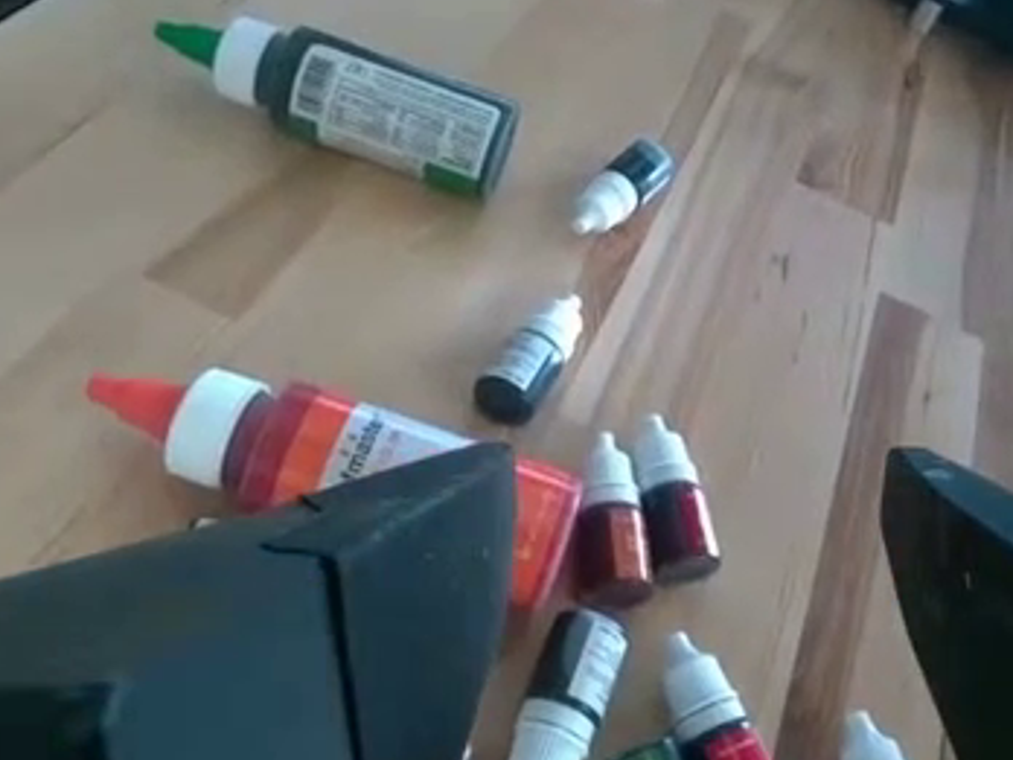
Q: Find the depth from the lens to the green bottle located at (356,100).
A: 29.6 centimetres
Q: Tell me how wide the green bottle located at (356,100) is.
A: 3.3 centimetres
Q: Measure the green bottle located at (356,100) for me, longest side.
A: 12.3 centimetres
